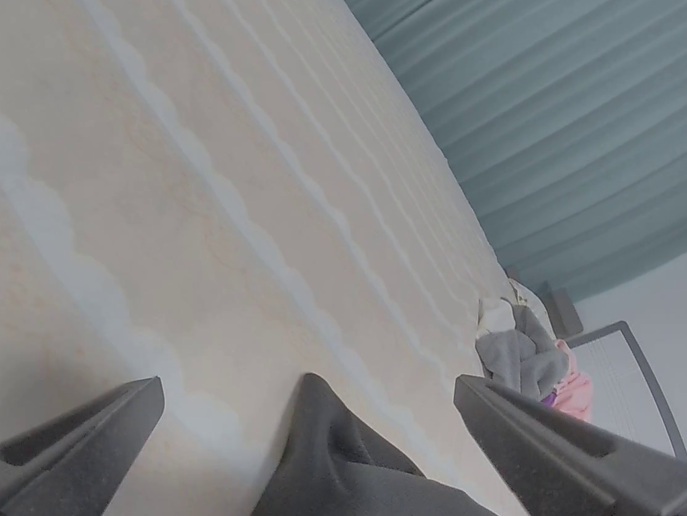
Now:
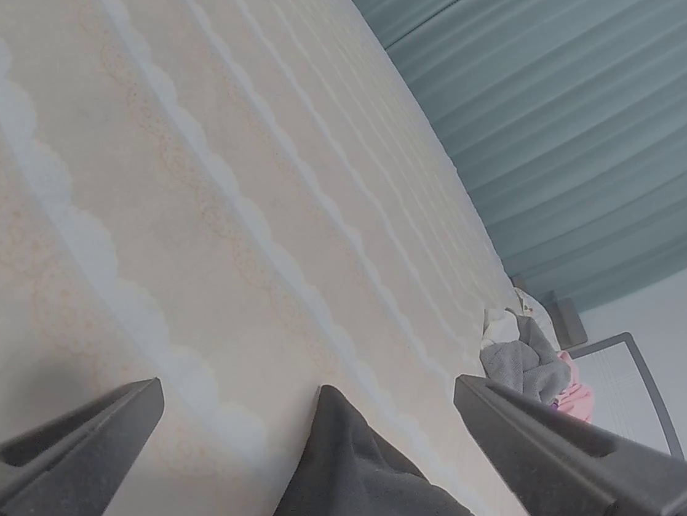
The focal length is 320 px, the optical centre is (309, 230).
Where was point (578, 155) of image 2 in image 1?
[569, 144]
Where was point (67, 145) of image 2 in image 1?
[26, 115]
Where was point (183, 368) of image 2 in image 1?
[145, 352]
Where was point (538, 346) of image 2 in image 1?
[534, 335]
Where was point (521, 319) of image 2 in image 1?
[517, 308]
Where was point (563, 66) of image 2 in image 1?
[552, 55]
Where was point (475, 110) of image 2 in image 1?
[464, 101]
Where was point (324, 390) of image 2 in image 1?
[306, 378]
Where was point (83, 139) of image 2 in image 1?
[44, 110]
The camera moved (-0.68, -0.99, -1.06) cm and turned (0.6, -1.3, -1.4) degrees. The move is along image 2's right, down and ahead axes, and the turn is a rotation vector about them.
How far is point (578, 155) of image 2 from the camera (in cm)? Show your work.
Same point in image 1: (569, 144)
Lens distortion: too large to triangulate
Estimated depth ≈ 114.9 cm
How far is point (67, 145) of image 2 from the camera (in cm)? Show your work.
Same point in image 1: (26, 115)
Lens distortion: too large to triangulate
Estimated depth ≈ 9.8 cm
